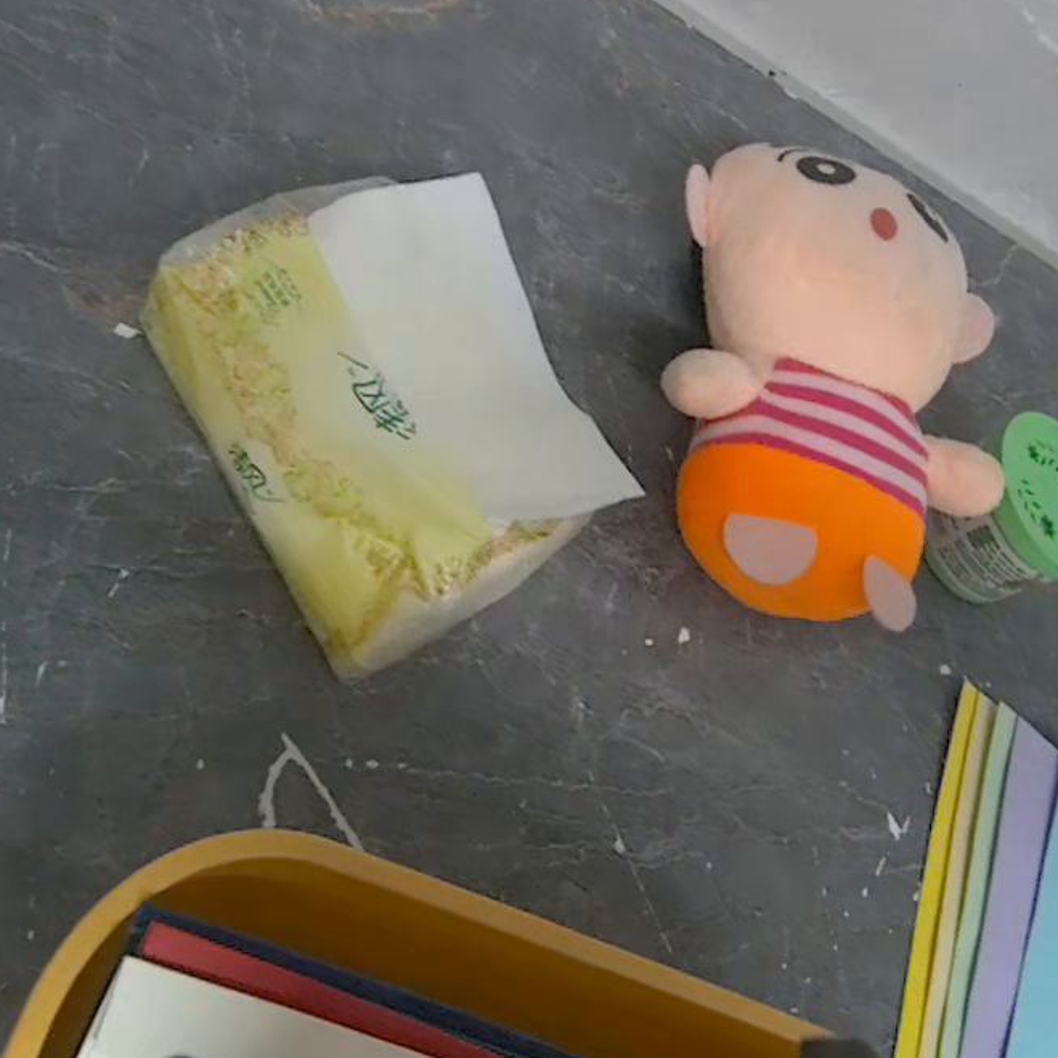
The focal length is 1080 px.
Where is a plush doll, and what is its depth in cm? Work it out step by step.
Pixel: (832, 268)
Opposite edges: (810, 618), (864, 167)
Size in the image = √((864 − 810)² + (618 − 167)²) = 454 px
Actual size ≈ 15.8 cm
Distance from the camera = focal length × actual size / size in the image = 1080 × 15.8 / 454 = 37.6 cm
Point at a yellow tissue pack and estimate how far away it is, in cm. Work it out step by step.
Pixel: (341, 323)
Opposite edges: (279, 196), (501, 596)
Size in the image = √((501 − 279)² + (596 − 196)²) = 457 px
Actual size ≈ 13.1 cm
Distance from the camera = focal length × actual size / size in the image = 1080 × 13.1 / 457 = 31.0 cm
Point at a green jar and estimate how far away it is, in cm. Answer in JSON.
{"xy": [1047, 537], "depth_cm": 44.3}
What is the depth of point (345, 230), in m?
0.329
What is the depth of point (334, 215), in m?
0.328
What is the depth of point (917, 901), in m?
0.410
